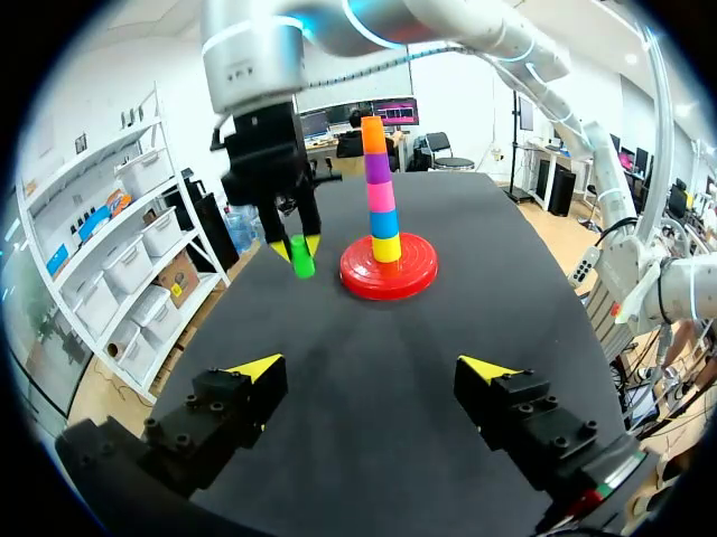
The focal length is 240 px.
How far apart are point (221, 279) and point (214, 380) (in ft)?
6.80

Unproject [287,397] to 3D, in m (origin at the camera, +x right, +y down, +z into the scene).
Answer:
(-0.101, 0.153, 0.249)

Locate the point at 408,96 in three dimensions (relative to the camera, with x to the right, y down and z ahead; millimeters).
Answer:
(520, -2371, 2488)

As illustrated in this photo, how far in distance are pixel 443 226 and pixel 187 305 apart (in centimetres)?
172.9

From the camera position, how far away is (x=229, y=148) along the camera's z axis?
16.8cm

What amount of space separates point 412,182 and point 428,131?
268.1 cm

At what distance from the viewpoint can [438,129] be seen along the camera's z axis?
2.74 metres

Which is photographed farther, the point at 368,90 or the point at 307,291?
the point at 368,90

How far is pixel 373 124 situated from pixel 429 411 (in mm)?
363

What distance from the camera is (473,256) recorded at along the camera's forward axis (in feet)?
1.38

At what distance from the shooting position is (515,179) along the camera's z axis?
2.64 meters

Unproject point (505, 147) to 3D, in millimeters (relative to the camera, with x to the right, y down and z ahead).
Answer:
(1961, -1821, 2630)

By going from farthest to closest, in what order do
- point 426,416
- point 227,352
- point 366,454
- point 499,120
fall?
1. point 499,120
2. point 227,352
3. point 426,416
4. point 366,454

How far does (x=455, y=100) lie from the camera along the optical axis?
2.42m

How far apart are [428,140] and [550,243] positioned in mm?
1510

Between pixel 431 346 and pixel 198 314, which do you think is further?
pixel 198 314

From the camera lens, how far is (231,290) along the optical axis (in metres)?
0.43

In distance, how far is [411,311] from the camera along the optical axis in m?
0.34

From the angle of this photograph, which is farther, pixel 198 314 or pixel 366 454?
pixel 198 314

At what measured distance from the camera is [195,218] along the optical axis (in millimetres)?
1319

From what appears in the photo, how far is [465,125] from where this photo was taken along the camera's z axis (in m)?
2.61

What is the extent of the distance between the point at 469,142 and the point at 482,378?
354.9 centimetres

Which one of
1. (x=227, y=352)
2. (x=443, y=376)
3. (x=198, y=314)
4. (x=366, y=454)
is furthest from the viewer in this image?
(x=198, y=314)
